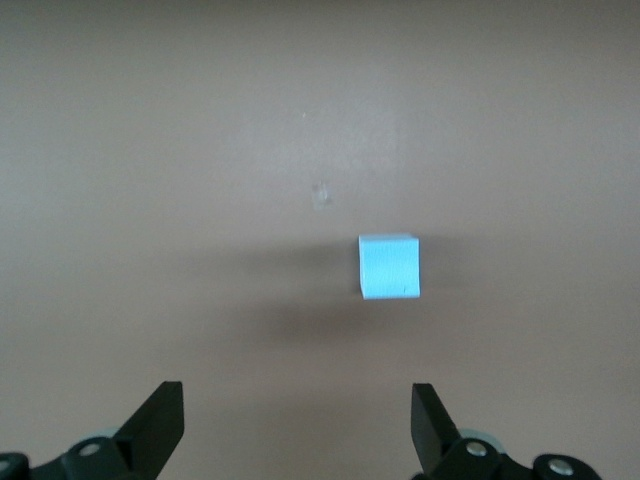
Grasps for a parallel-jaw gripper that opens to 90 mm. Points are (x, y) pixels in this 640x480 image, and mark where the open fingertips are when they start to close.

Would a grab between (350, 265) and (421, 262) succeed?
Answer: Yes

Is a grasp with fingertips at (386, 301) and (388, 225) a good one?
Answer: Yes

